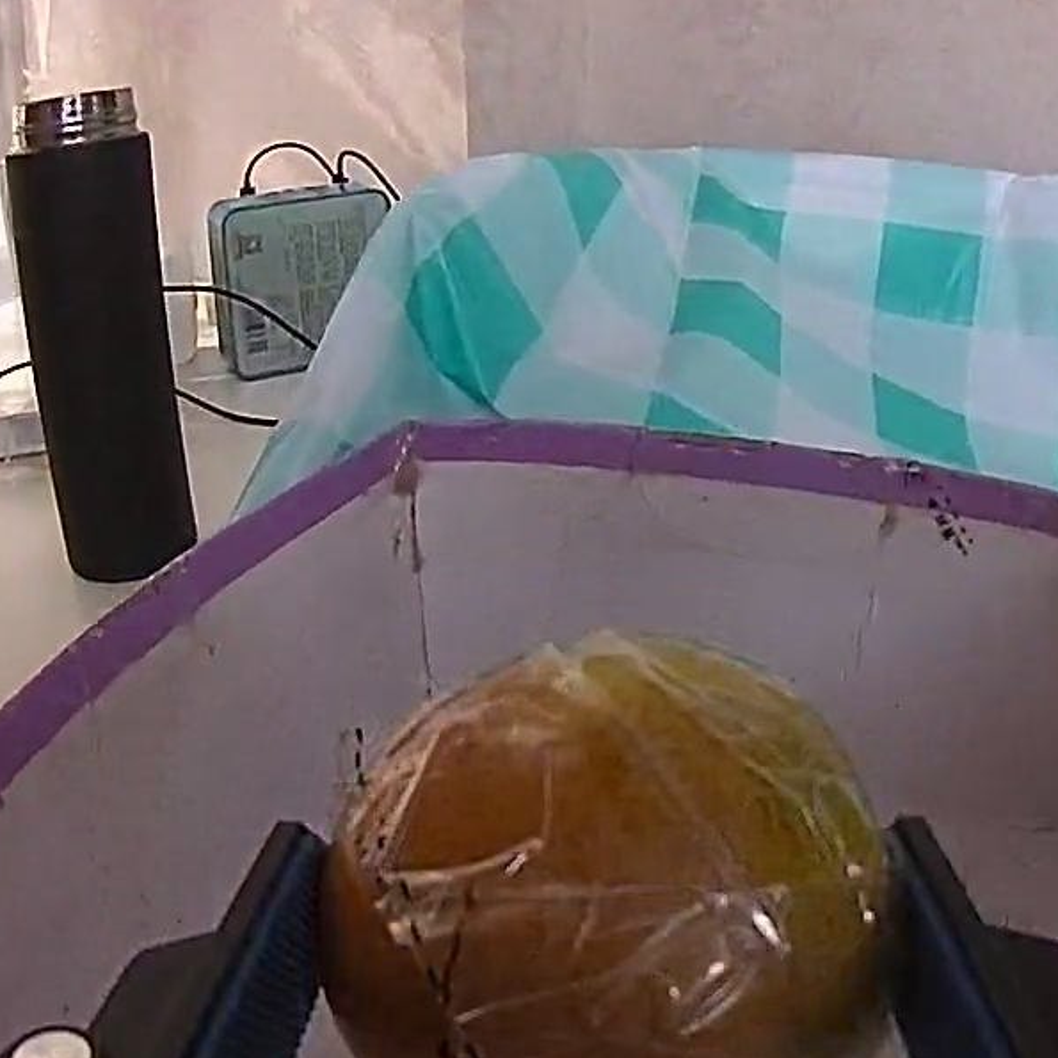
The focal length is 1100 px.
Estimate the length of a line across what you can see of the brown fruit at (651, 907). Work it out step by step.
True size ≈ 5.5 cm
Edge pixels: (324, 907), (882, 907)
Apparent size = 882 - 324 = 558 px
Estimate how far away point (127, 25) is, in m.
0.935
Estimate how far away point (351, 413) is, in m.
0.353
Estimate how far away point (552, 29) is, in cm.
94.9
